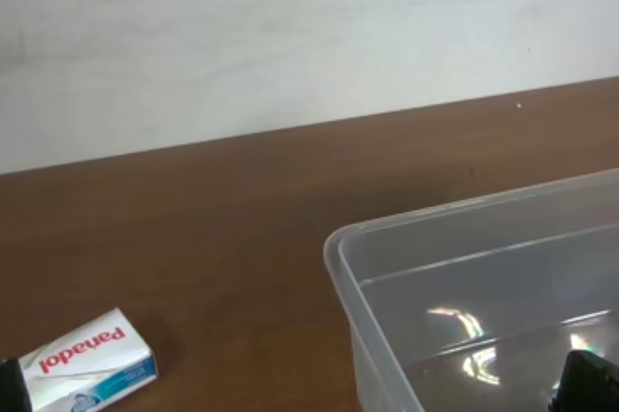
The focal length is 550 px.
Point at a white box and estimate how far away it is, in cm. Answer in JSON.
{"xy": [91, 365], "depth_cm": 29.8}
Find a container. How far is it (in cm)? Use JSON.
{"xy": [616, 263], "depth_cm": 31.7}
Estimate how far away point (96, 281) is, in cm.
41.1
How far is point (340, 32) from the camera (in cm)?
59.4
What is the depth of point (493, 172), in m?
0.499
